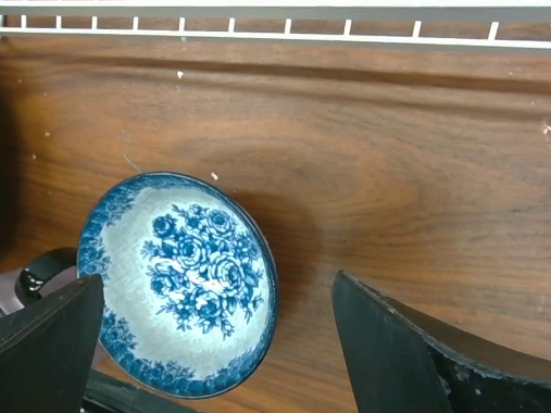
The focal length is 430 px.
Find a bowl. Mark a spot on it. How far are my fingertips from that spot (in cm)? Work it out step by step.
Where the fingertips would meet: at (216, 281), depth: about 14.9 cm
Bowl: at (179, 283), depth: about 26.2 cm
Ahead = object depth - fingertip depth = 26.2 - 14.9 = 11.3 cm
Right of the fingertips: about -2.3 cm
Down from the fingertips: about 1.5 cm
Total distance = sqrt(ahead^2 + right^2 + down^2) = sqrt(11.3^2 + (-2.3)^2 + 1.5^2) = 11.6 cm
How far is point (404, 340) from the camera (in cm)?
9.0
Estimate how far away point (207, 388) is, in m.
0.22
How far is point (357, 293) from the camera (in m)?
0.12
